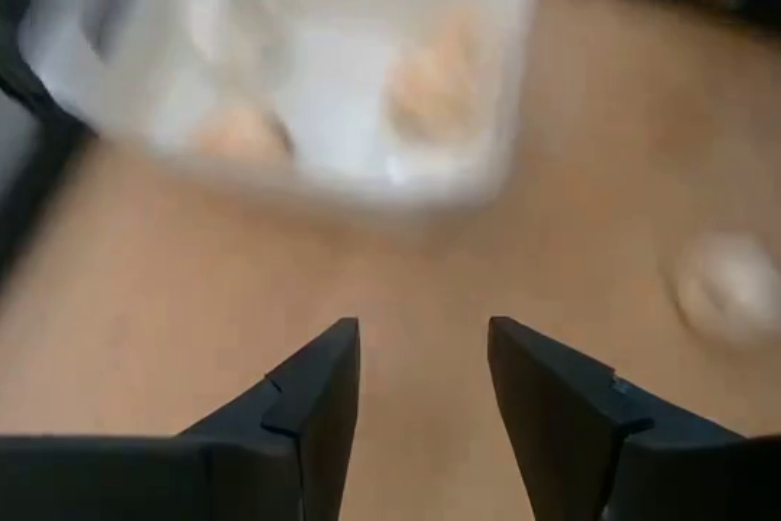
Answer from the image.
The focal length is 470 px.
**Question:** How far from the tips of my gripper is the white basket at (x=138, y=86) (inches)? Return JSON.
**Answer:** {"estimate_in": 8.5}

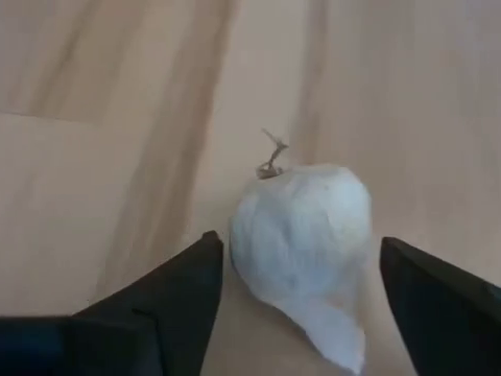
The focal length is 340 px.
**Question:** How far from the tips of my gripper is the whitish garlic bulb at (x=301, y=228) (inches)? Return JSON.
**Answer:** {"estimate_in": 0.7}

